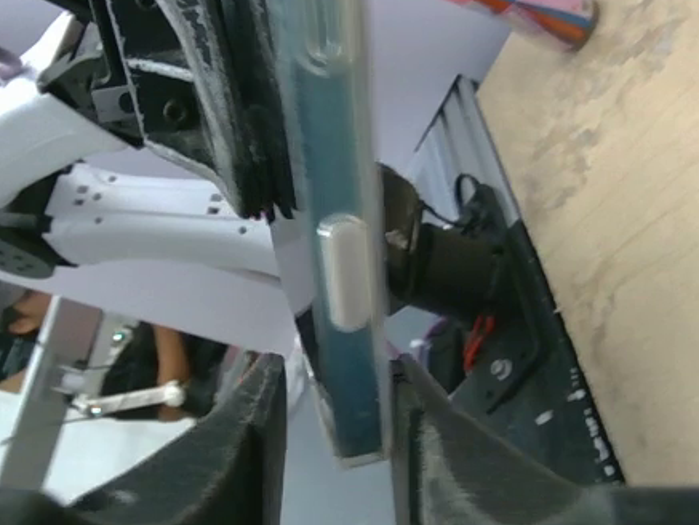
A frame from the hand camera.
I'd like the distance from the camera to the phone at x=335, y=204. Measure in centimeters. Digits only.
9.4
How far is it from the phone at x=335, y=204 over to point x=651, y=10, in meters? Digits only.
0.433
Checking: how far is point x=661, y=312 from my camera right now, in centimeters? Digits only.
35.5
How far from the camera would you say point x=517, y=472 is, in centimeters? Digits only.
8.3
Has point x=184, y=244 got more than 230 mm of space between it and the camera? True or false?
True
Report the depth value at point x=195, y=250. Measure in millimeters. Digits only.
488
